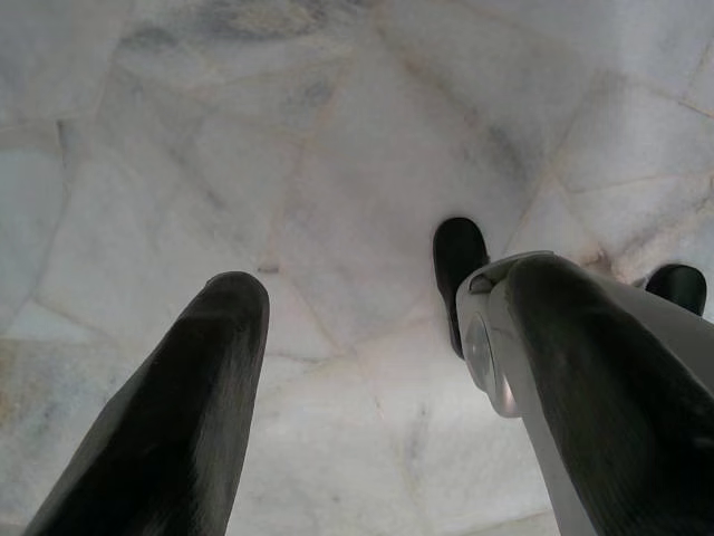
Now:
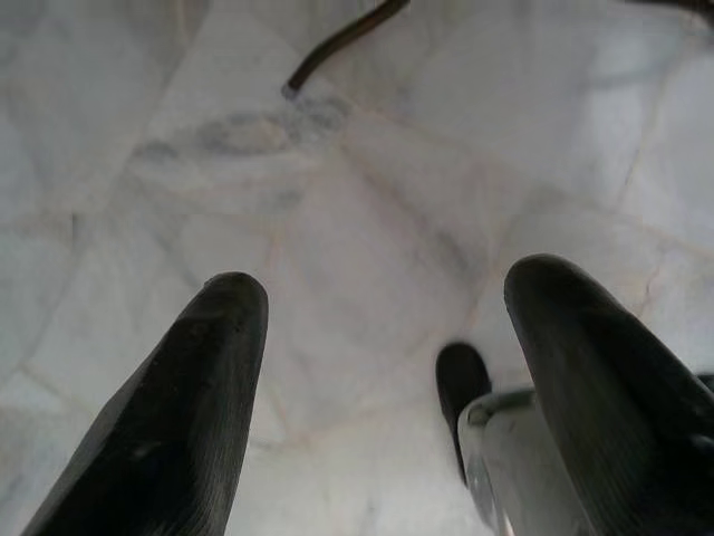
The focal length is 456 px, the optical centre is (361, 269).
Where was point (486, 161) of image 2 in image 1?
[544, 42]
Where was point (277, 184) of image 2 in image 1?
[302, 77]
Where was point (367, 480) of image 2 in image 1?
[419, 388]
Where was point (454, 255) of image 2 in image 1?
[507, 153]
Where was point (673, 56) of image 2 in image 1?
out of view
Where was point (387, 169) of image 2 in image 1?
[430, 54]
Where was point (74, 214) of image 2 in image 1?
[59, 121]
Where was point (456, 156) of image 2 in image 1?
[510, 38]
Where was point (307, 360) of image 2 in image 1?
[350, 273]
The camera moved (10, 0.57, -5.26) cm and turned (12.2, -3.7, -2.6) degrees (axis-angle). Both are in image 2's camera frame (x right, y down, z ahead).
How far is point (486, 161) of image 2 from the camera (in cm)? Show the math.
In image 1: (544, 42)
Lens distortion: small
Corrected for the turn = (544, 42) rotated by (-12.2, 3.7, 2.6) degrees = (571, 157)
Parallax in x = 571 - 486 = 85 px
Pixels from centre = 571 - 361 = 210 px
Depth = (focal length * move right - pixels from centre * move ahead) / parallax = (456 * 10 - 210 * (-5.26)) / 85 = (4560 - (-1104.6)) / 85 = 5664.6 / 85 = 66.6 cm
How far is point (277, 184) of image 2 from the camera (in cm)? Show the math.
In image 1: (302, 77)
Lens distortion: small
Corrected for the turn = (302, 77) rotated by (-12.2, 3.7, 2.6) degrees = (341, 182)
Parallax in x = 341 - 277 = 64 px
Pixels from centre = 341 - 361 = -20 px
Depth = (focal length * move right - pixels from centre * move ahead) / parallax = (456 * 10 - (-20) * (-5.26)) / 64 = (4560 - 105.2) / 64 = 4454.8 / 64 = 69.6 cm
